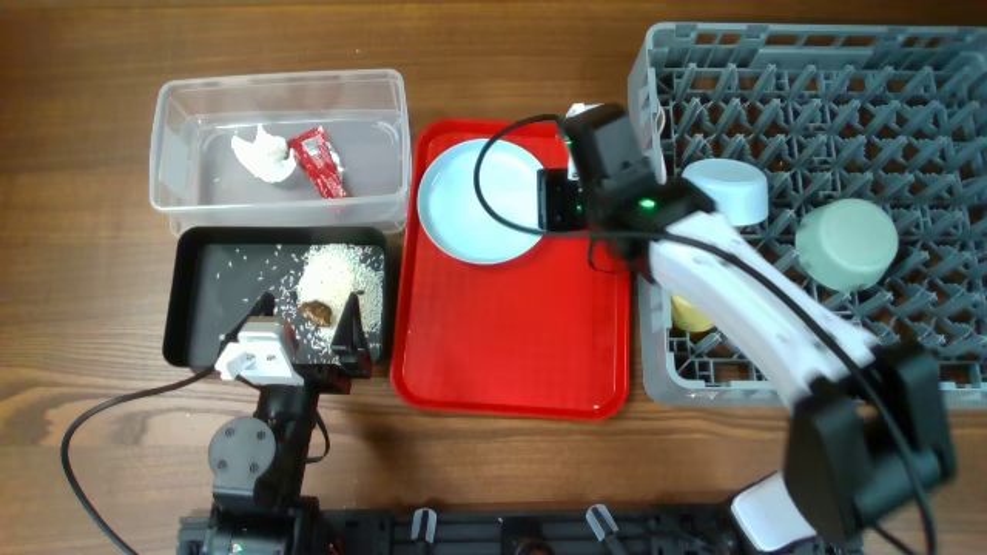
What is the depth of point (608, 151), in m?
0.62
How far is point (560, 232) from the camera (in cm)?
75.5
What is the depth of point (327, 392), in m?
0.73
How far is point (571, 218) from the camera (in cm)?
75.2
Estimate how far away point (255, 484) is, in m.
0.58
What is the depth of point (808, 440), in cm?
43.2
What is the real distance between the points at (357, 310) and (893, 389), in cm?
49.4
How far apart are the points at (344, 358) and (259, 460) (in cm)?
14.5
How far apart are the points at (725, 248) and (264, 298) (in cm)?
47.5
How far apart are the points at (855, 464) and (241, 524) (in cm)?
50.5
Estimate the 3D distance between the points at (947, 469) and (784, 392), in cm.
10.9
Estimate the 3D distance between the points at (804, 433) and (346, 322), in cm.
43.9
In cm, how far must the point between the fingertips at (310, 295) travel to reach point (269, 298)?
4.8
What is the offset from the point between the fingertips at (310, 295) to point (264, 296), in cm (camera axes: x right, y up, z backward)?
-4.9, -0.2, 0.3
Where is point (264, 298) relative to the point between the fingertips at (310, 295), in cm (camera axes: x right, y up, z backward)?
-4.9, -0.3, 0.3
